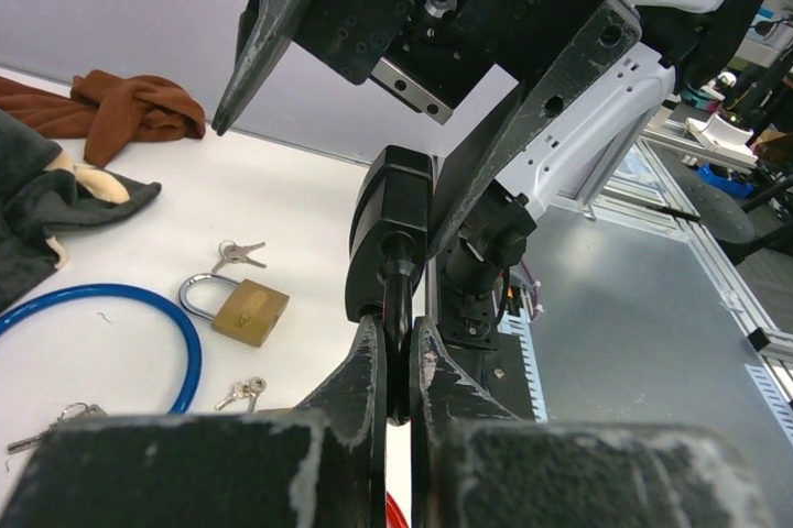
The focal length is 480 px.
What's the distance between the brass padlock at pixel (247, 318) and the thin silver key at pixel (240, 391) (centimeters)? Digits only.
7.2
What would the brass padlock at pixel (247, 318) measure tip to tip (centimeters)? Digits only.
10.6
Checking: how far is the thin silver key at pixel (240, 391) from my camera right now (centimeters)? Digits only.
41.4
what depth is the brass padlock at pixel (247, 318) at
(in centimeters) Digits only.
45.4
